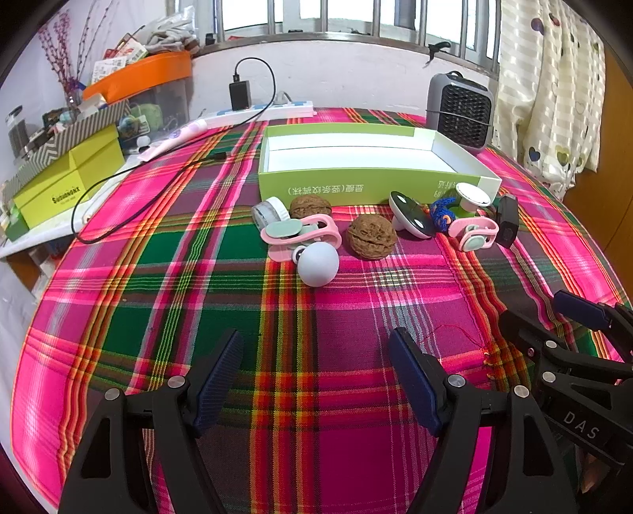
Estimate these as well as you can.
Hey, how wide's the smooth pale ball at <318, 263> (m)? 0.024 m
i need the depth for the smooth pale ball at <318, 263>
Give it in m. 0.130 m
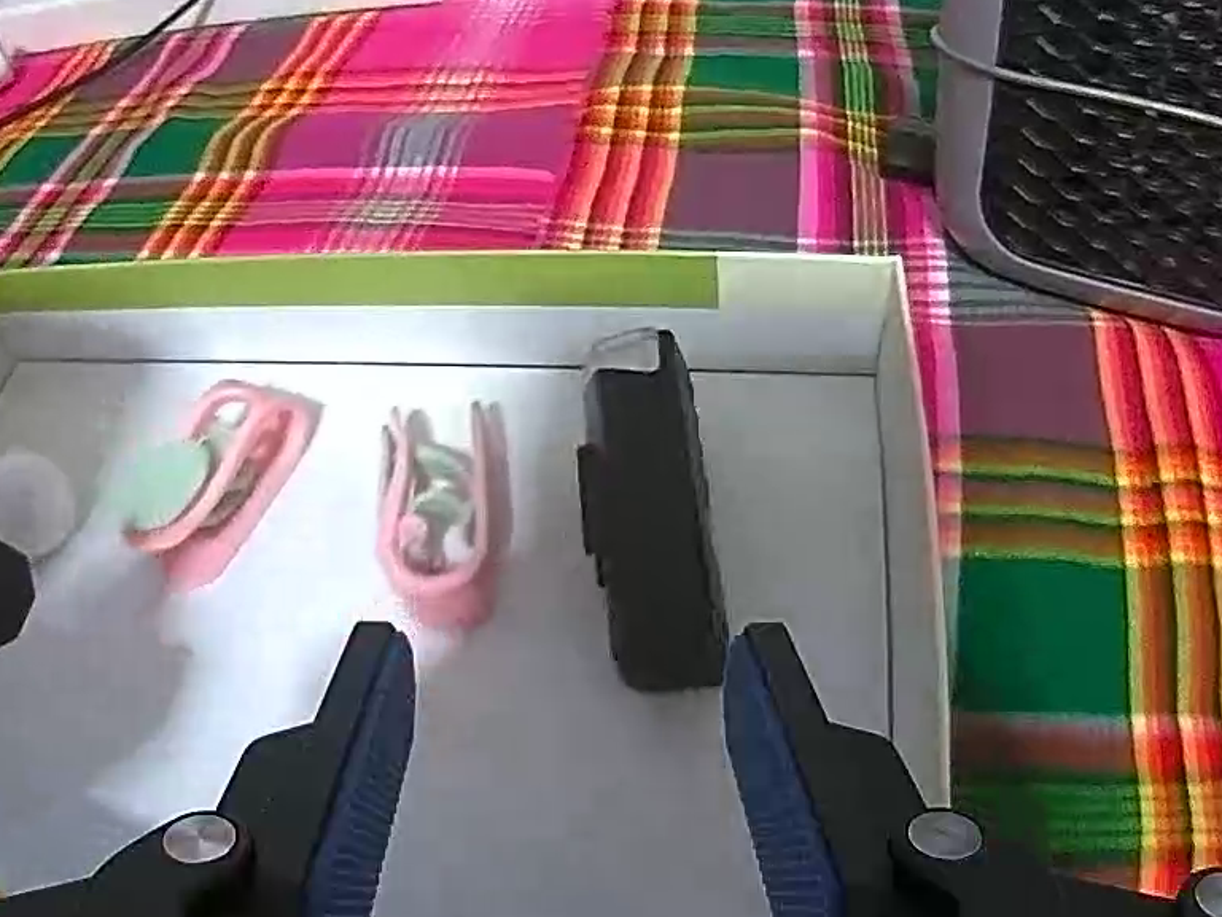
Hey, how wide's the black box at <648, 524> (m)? 0.023 m
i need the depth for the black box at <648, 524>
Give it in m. 0.164 m
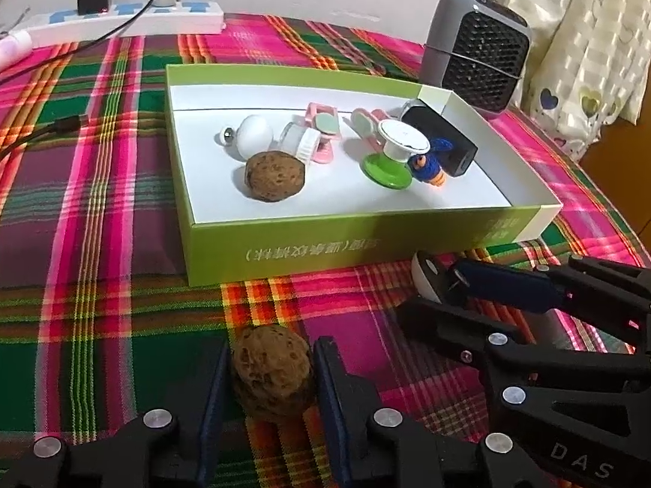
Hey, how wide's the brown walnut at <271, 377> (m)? 0.023 m
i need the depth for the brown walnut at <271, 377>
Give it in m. 0.102 m
